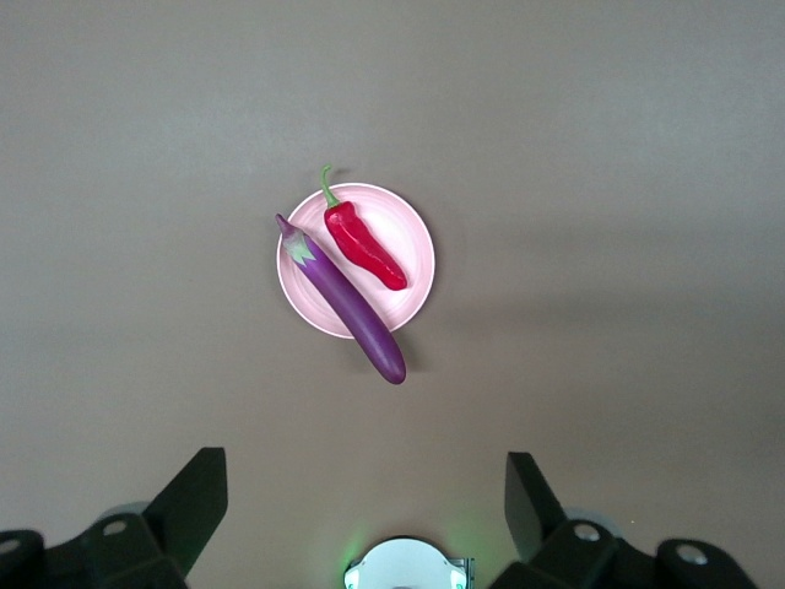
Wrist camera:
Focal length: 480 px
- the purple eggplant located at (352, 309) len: 24.7 cm
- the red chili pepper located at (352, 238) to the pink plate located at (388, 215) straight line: 5.9 cm
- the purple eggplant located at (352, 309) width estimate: 3.6 cm
